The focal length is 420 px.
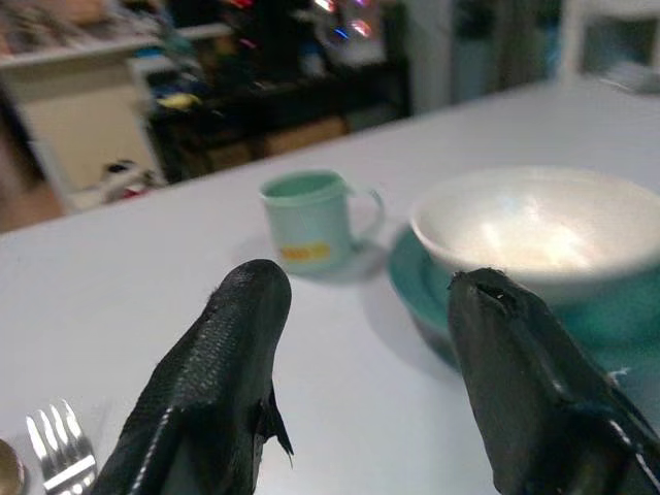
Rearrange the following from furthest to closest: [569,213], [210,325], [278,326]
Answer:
[569,213] > [278,326] > [210,325]

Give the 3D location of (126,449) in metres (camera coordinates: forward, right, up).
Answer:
(0.055, -0.027, -0.027)

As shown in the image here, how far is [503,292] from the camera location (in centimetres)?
8.0

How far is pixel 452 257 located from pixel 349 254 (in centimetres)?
15.5

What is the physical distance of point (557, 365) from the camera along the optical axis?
62 millimetres

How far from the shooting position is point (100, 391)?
0.297 metres

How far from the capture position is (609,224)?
280 millimetres

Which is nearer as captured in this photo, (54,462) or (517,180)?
(54,462)

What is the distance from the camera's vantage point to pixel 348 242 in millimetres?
395

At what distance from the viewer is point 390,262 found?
316mm

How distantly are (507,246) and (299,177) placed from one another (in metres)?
0.200

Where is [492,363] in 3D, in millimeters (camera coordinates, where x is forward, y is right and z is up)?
(77, 29, -21)

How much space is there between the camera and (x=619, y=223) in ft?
0.899

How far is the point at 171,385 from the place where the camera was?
0.198ft

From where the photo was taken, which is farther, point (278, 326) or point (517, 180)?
point (517, 180)

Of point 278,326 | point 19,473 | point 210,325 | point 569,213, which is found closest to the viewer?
point 210,325

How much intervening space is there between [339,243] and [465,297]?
298 millimetres

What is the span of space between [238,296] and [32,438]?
0.903ft

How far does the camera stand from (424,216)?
0.330 metres

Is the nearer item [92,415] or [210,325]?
[210,325]

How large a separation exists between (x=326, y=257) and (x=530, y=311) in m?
0.312

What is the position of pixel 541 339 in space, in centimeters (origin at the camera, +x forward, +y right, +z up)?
(6.6, 3.3, -1.5)

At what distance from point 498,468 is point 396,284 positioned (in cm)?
22.1
